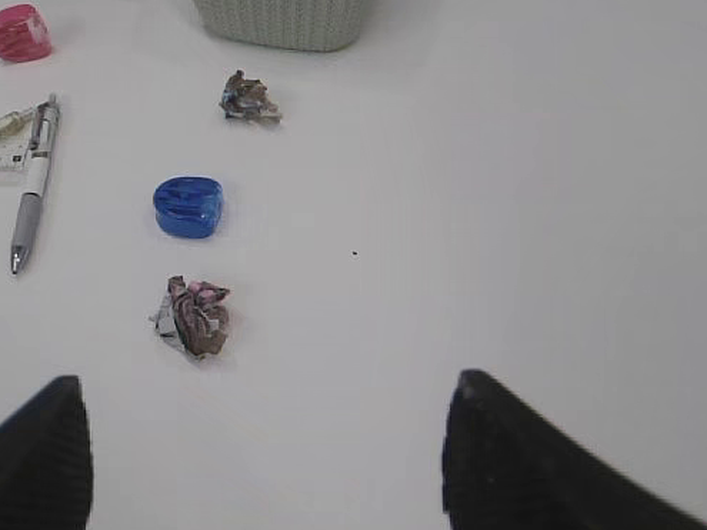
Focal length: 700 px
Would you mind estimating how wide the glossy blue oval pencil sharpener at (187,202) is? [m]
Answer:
Roughly 0.039 m.
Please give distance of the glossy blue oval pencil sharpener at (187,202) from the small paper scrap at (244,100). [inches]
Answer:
The distance is about 3.6 in.
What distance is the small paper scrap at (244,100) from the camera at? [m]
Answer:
That's 0.468 m.
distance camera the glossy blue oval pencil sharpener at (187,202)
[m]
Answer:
0.420 m from the camera.
